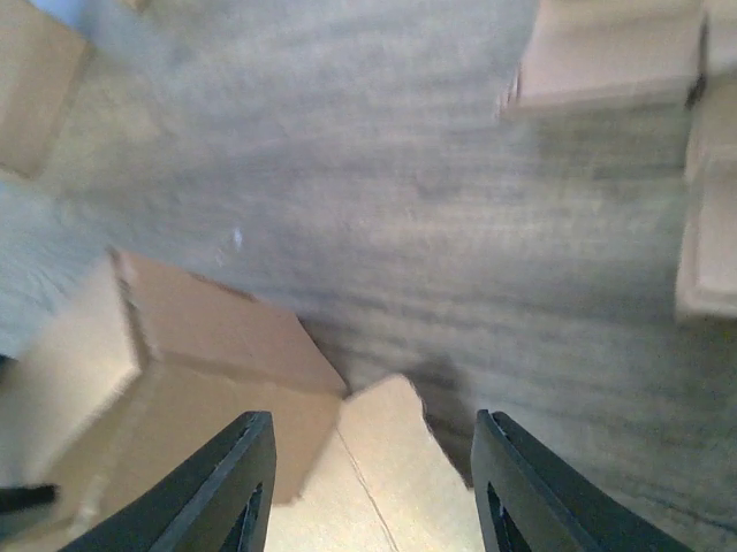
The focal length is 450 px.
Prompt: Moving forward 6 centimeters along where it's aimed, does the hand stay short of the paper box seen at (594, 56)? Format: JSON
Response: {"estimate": true}

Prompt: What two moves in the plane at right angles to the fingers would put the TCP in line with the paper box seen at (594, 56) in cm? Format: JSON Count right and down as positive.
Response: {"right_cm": 7.5, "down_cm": -7.5}

